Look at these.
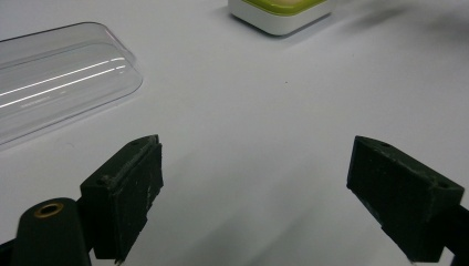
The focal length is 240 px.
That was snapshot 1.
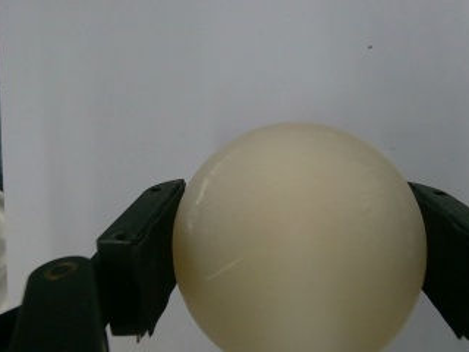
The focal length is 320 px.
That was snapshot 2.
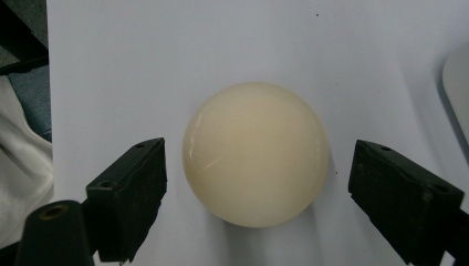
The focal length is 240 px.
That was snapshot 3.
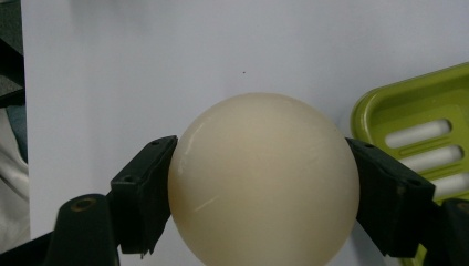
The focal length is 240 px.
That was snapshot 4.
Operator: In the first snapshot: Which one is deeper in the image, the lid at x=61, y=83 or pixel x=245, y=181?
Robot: The lid at x=61, y=83 sits farther back.
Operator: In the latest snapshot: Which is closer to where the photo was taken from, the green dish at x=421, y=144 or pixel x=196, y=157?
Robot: Should be pixel x=196, y=157.
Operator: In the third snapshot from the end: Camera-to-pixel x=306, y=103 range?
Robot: It's about 0.135 m away.
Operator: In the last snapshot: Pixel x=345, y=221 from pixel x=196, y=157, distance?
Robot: That's roughly 0.050 m.
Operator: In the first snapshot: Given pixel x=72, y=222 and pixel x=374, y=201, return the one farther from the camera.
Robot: That's pixel x=374, y=201.
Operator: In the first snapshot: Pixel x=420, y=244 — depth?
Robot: It's roughly 0.068 m from the lens.
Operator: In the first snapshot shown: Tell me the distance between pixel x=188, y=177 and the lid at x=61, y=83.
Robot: approx 0.141 m
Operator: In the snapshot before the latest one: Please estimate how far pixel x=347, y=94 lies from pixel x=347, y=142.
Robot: Close to 0.028 m.
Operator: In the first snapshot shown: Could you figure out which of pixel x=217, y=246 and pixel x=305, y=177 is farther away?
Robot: pixel x=305, y=177
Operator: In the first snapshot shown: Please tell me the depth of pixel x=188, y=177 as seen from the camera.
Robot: Looks like 0.154 m.
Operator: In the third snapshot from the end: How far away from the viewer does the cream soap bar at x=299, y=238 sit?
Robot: Roughly 0.070 m.
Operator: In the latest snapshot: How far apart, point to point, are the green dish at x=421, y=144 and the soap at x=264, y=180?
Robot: approx 0.132 m
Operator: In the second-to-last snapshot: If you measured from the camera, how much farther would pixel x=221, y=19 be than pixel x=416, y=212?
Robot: Depth difference is 0.084 m.
